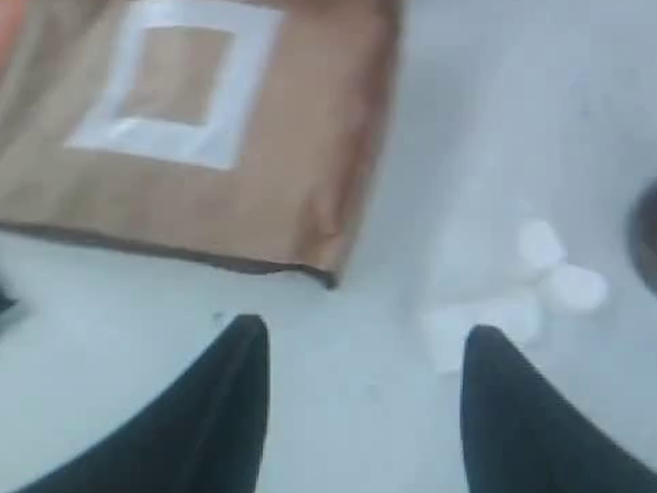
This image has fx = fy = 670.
farther from viewpoint pixel (x=482, y=341) vs pixel (x=149, y=269):
pixel (x=149, y=269)
pixel (x=134, y=130) vs pixel (x=227, y=489) nearer:
pixel (x=227, y=489)
pixel (x=490, y=165) z-depth:
31.5 centimeters
